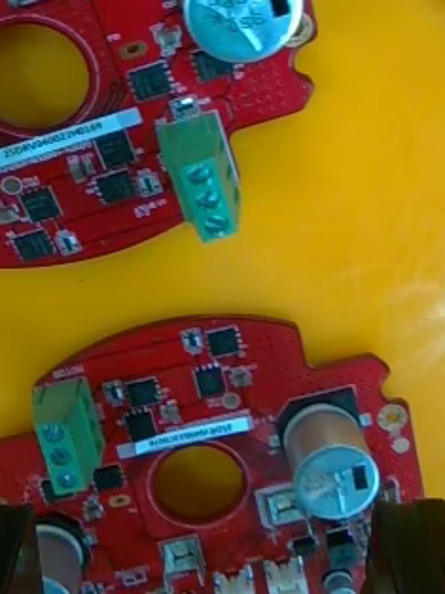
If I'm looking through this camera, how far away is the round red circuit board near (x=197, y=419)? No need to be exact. 6 in
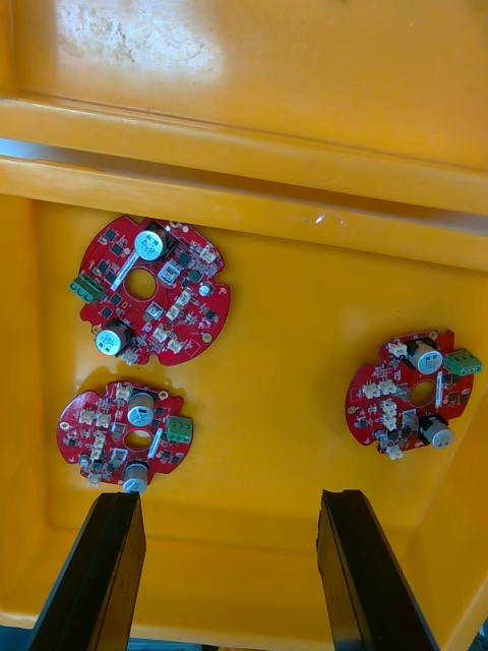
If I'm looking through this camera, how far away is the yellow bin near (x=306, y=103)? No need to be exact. 8 in
